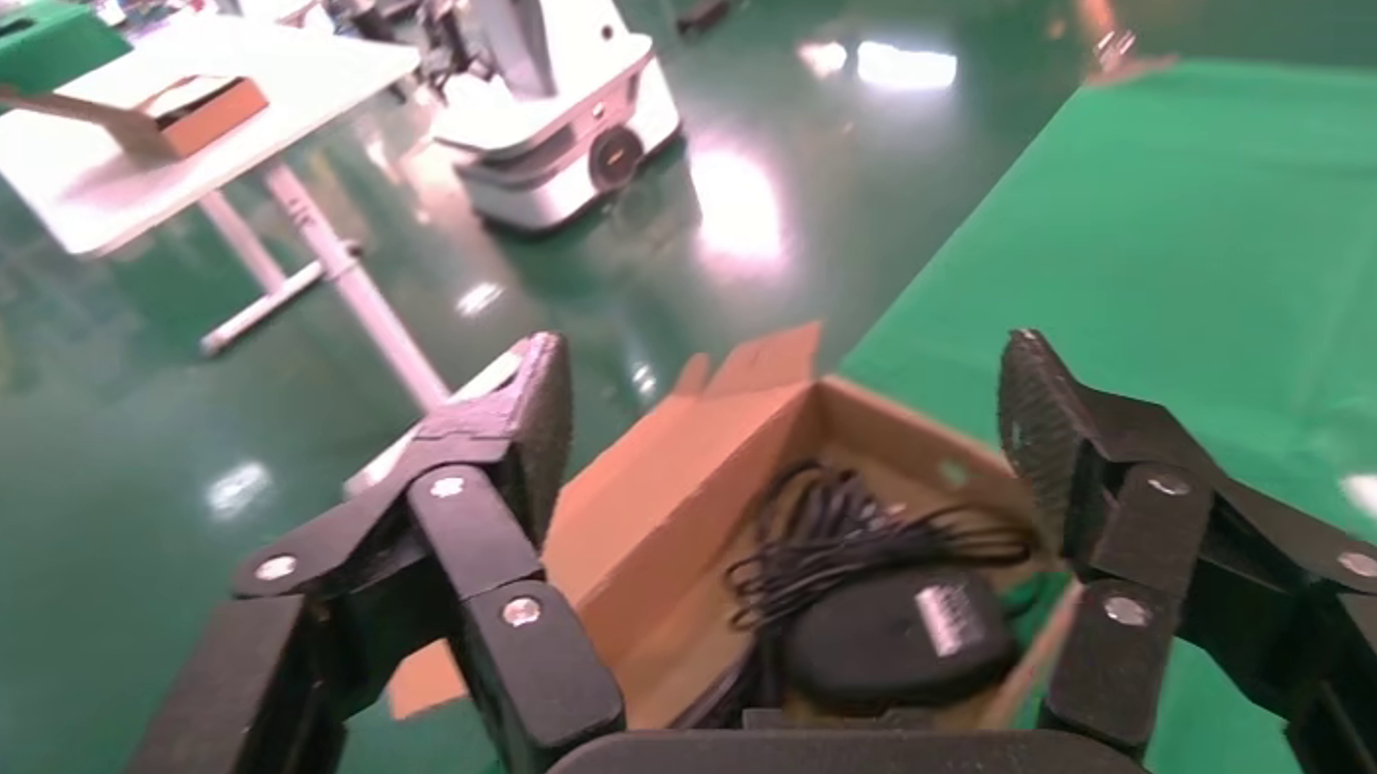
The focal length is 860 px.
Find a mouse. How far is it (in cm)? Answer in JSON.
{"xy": [894, 637], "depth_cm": 39.4}
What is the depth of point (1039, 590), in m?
0.41
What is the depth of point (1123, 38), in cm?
234.2
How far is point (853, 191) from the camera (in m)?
2.16
